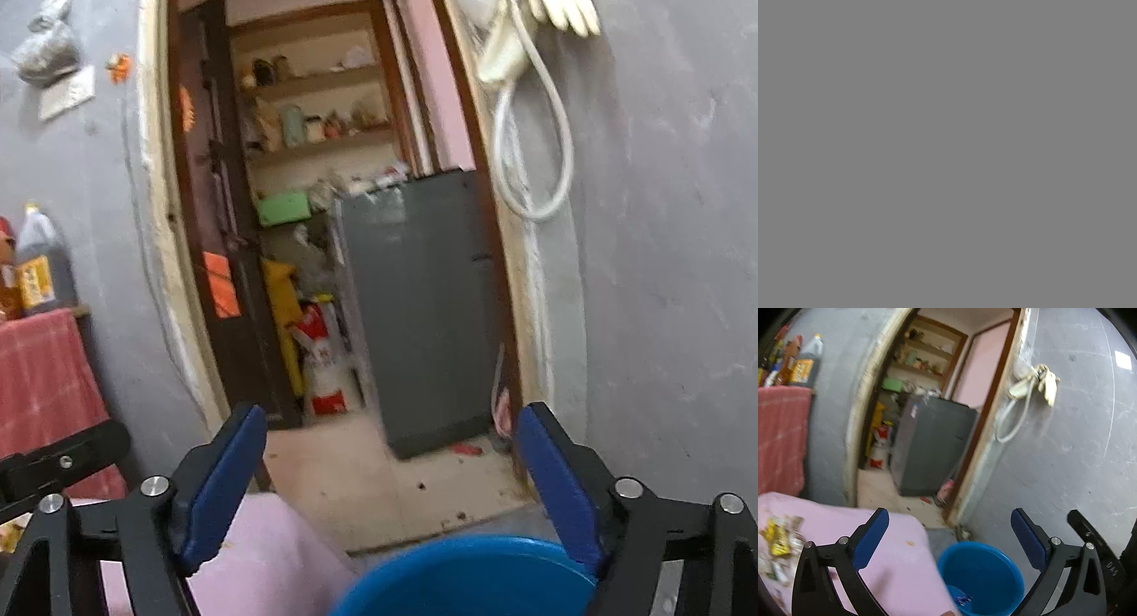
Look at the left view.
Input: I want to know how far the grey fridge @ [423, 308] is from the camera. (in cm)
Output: 115.8 centimetres.
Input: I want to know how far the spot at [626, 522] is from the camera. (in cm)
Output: 6.1 centimetres.
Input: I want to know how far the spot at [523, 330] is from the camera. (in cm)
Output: 82.9 centimetres.
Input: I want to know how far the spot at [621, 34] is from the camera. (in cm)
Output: 41.7 centimetres.
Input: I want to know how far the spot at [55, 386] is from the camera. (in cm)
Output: 53.1 centimetres.
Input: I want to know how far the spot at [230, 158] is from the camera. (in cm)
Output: 145.9 centimetres.
